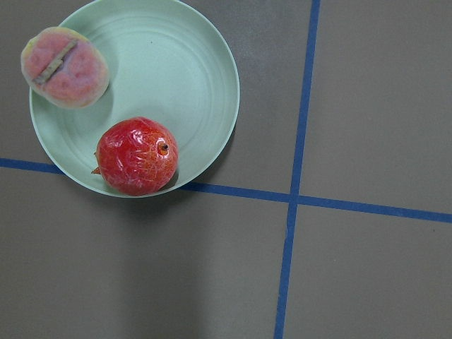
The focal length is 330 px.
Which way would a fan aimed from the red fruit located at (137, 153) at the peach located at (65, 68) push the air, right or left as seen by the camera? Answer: left
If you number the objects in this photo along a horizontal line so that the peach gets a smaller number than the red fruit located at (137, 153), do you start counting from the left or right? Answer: left
